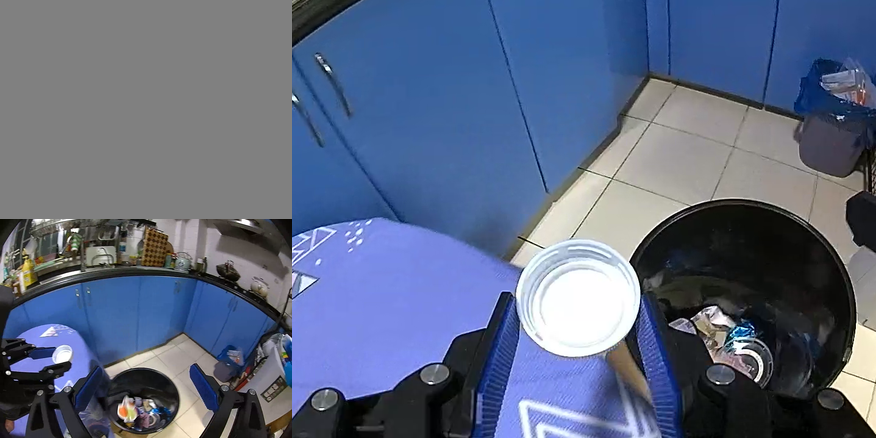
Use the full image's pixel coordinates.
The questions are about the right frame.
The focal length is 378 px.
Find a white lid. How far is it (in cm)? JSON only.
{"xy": [578, 304], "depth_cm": 12.5}
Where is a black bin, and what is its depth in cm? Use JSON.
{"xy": [843, 311], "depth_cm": 27.3}
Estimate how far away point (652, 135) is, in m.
1.232
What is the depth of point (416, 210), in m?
0.651
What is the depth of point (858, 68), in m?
0.840
